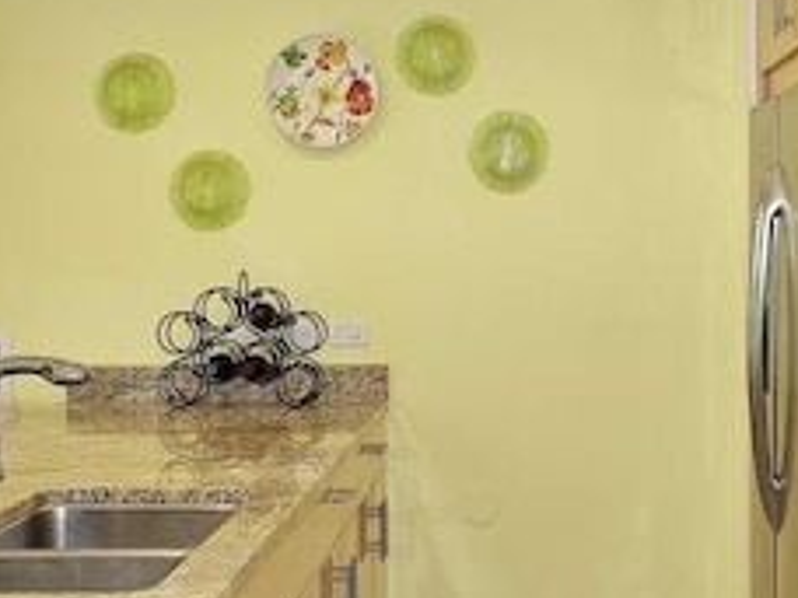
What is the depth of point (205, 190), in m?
4.316
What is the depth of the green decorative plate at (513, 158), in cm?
429.3
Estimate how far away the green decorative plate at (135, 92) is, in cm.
432.0
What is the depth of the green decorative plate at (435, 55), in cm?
429.3
